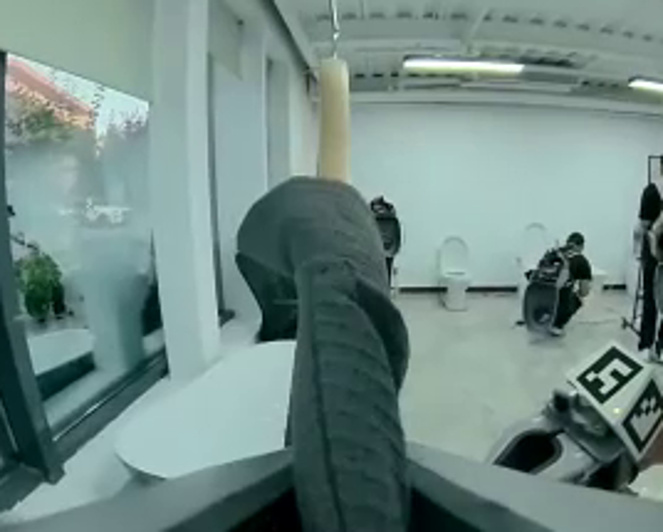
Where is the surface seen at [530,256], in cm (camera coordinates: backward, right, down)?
(-415.8, 239.9, -12.0)

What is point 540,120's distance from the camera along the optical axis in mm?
3996

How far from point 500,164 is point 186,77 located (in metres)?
3.782

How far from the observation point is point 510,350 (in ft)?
9.513

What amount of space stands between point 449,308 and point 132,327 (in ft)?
11.017

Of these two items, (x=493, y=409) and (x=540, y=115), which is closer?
(x=493, y=409)

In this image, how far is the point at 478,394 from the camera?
226.3cm

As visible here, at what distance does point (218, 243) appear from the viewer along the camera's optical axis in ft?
8.640

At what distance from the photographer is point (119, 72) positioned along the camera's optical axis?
128.1 cm

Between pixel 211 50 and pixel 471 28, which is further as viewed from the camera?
pixel 471 28

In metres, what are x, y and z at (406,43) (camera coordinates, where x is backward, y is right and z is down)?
(-2.977, 0.653, -1.978)

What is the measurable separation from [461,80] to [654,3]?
85.68 inches

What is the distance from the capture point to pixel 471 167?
13.748 ft

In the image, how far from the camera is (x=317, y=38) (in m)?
2.972

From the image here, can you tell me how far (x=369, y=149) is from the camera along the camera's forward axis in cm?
429.7

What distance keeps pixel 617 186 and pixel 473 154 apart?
1.991m

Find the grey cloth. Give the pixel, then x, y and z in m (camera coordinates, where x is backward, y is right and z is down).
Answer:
[340,357], at (-0.087, 0.002, 0.022)
